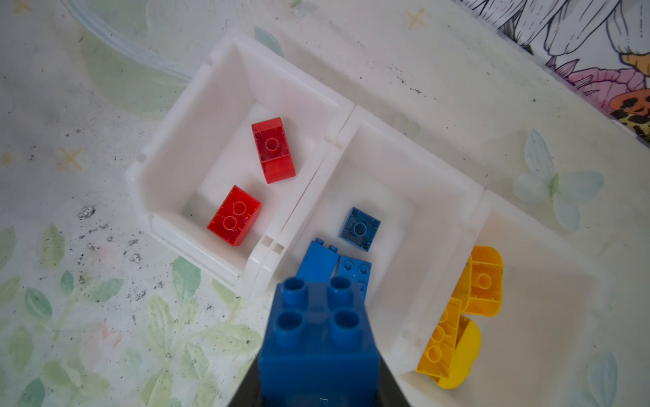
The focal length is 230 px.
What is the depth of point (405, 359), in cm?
16.4
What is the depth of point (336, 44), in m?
0.274
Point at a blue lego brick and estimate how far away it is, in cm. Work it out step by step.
Location: (319, 353)
Edge pixels: (263, 341), (373, 341)
Apparent size = 373 − 263 = 110 px
Real size ≈ 3.1 cm
Depth = focal length × real size ÷ apparent size = 230 × 3.1 ÷ 110 = 6.5 cm
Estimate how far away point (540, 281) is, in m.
0.217
